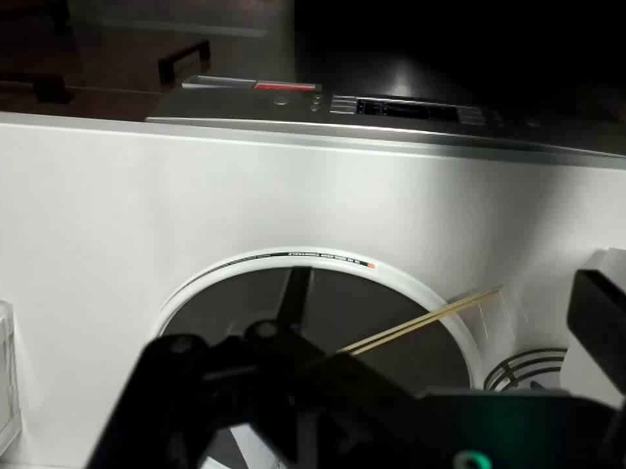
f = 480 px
the surface at (x=338, y=206) / the surface at (x=470, y=323) distance:
9 in
the surface at (x=334, y=217) depth value:
21 in
the surface at (x=470, y=323) depth value:
23 in
straight-line distance the surface at (x=36, y=124) to the surface at (x=248, y=275):
11 in
estimated depth of the surface at (x=248, y=275):
23 in
measured depth of the surface at (x=435, y=332):
23 in
which farther the surface at (x=476, y=429) or the surface at (x=36, y=124):
the surface at (x=36, y=124)
depth of the surface at (x=338, y=206):
21 in
